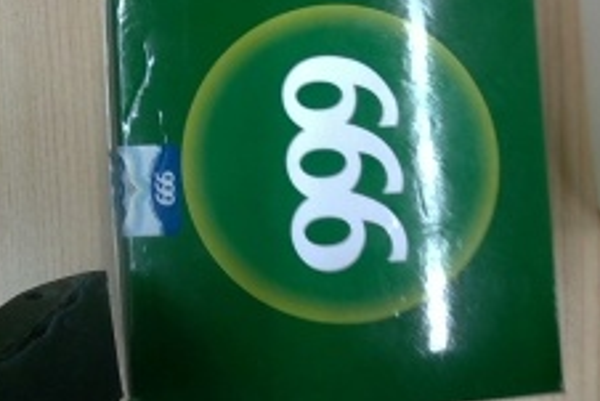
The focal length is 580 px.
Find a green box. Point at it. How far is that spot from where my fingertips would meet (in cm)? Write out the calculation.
Where the fingertips would meet: at (397, 290), depth ~ 11.2 cm
Green box: at (330, 184), depth ~ 9.7 cm
Forward = object depth - fingertip depth = 9.7 - 11.2 = -1.5 cm
Right of the fingertips ~ -1.2 cm
Down from the fingertips ~ -1.9 cm
Total distance = sqrt(forward**2 + right**2 + down**2) = sqrt((-1.5)**2 + (-1.2)**2 + (-1.9)**2) = 2.7 cm
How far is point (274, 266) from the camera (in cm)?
9.6
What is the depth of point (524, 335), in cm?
10.0
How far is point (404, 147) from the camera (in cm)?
9.8
